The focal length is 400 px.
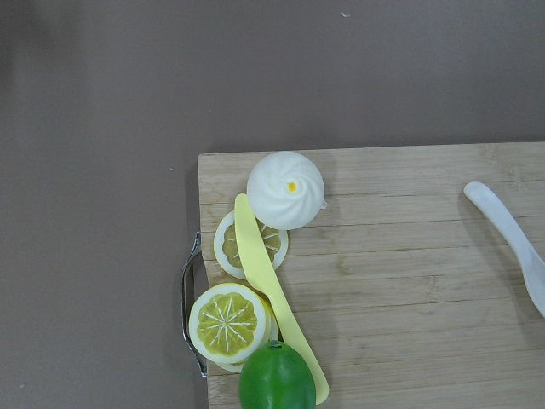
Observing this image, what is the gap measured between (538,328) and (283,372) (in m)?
0.230

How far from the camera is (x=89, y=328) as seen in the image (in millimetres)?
320

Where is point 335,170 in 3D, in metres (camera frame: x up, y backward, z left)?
(0.030, -0.328, -0.052)

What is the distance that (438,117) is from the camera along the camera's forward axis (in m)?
0.352

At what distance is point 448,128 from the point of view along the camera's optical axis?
35.2 centimetres

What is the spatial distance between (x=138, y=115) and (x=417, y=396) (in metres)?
0.328

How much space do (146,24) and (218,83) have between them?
0.079m

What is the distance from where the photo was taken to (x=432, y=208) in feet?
1.095

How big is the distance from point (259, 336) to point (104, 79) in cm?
24.4

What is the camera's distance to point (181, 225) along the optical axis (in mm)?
329

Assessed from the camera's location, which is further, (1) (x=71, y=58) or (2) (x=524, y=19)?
(2) (x=524, y=19)

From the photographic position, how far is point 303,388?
0.274 meters

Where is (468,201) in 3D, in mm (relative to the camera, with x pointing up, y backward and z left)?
(5, -337, -167)

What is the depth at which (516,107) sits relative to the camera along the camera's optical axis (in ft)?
1.176

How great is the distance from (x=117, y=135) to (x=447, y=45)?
29.9 centimetres

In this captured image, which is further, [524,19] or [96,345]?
[524,19]

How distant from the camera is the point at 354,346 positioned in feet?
1.058

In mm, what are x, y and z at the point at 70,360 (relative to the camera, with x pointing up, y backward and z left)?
(-124, -317, 163)

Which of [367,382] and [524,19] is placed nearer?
[367,382]

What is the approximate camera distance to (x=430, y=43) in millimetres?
354

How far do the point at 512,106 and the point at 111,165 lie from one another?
1.168 ft
